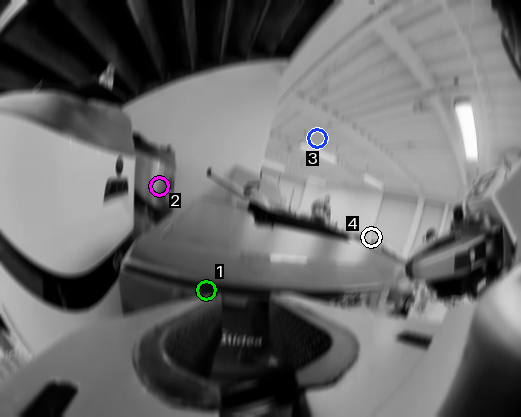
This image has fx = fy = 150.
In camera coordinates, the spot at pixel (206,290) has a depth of 10 centimeters.
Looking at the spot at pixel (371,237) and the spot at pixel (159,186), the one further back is the spot at pixel (371,237).
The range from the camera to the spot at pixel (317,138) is 326 centimeters.
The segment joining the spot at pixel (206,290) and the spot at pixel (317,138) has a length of 380 centimeters.
